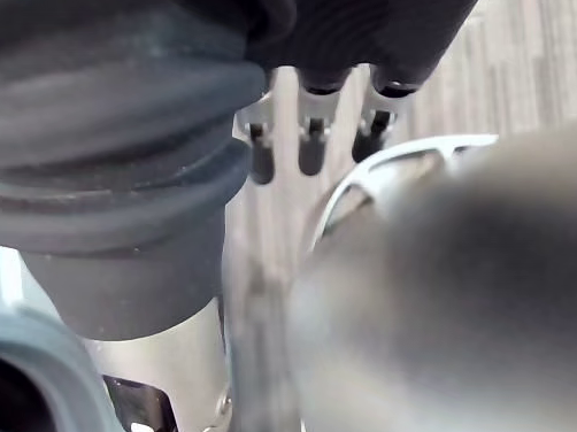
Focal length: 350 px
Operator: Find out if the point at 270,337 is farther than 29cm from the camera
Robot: yes
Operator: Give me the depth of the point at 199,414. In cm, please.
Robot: 6.8
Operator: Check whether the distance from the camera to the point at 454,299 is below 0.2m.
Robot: yes
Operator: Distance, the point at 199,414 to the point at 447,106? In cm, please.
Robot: 62.1
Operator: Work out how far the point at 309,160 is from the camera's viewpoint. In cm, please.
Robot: 18.1
